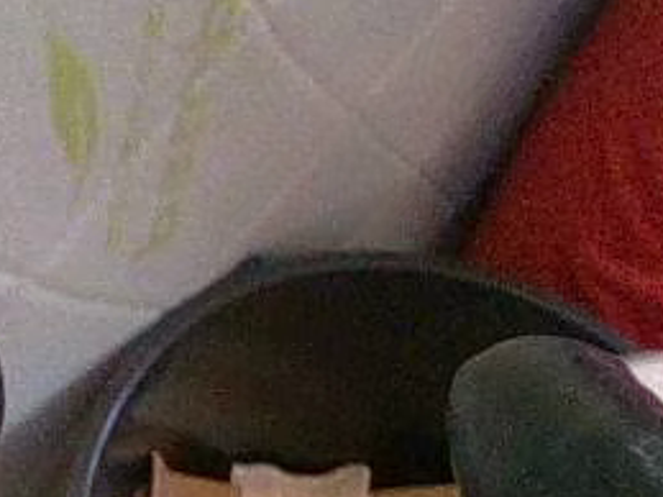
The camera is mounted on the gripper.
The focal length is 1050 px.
(1) What's the distance from my viewpoint to the spot at pixel column 661, row 62, in cm? Just the number.
Solution: 44.9
(2) Find which of the spot at pixel column 625, row 270 and the spot at pixel column 134, row 411 lies farther from the camera.
Solution: spot at pixel column 625, row 270
(3) Range to the spot at pixel column 523, row 247, in cm? Just the number.
Solution: 52.9
(4) Distance of the spot at pixel column 116, row 326 from camera < 10 centimeters? Answer yes or no.
Solution: No.
(5) Give the range difference of the spot at pixel column 584, row 318 relative to the spot at pixel column 272, row 85. (in cm) Just the number.
Solution: 15.8
(6) Quick check: how far is the spot at pixel column 272, row 85 from the spot at pixel column 523, row 247, in cm? Just the number.
Solution: 24.0
